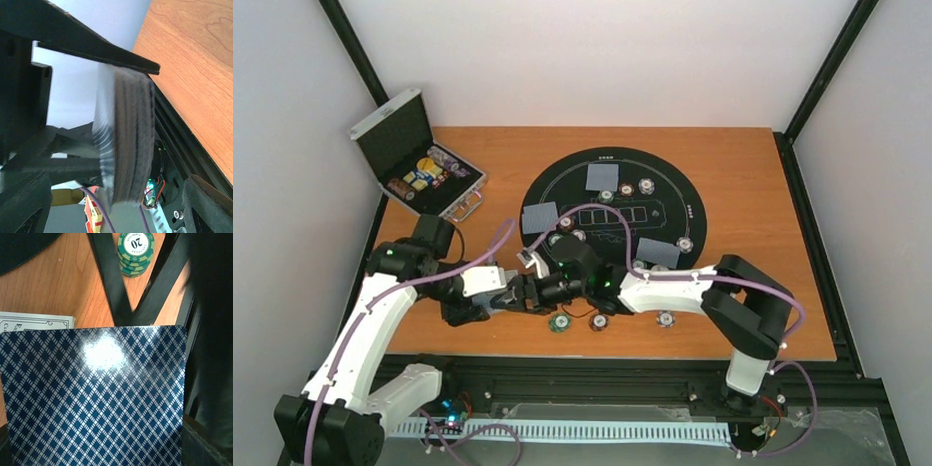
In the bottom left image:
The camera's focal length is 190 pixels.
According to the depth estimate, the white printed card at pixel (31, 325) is 8 inches from the camera.
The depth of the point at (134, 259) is 8 inches.
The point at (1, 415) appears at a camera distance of 9 inches.
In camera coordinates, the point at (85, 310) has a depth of 9 inches.
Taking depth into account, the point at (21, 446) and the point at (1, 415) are 8 inches apart.
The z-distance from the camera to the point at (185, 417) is 3 inches.
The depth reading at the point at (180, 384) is 3 inches.
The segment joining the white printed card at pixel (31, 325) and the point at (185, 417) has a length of 7 inches.
